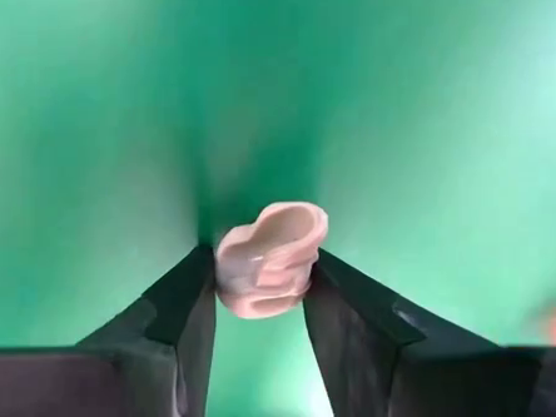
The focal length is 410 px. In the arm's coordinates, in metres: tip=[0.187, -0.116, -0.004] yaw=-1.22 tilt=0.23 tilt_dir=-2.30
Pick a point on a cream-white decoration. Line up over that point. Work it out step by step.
Cream-white decoration: at (271, 259)
Spot straight below the gripper: (259, 265)
Gap right in the image ≈ 0.000 m
Gap up in the image ≈ 0.014 m
Image right, in the arm's axes = (cos(yaw), sin(yaw)) = (cos(-1.22), sin(-1.22)) = (0.344, -0.939)
Image up, in the arm's axes = (-sin(yaw), cos(yaw)) = (0.939, 0.344)
Move = gap right * image right + gap up * image up = 0.000 * (0.344, -0.939) + 0.014 * (0.939, 0.344) = (0.013, 0.005) m
Goal = tip + move = (0.187, -0.116) + (0.013, 0.005) = (0.200, -0.111) m
Length of the move = sqrt(0.013^2 + 0.005^2) = 0.014 m
Already lined up (within 0.02 m)? 0.014 < 0.02, so yes
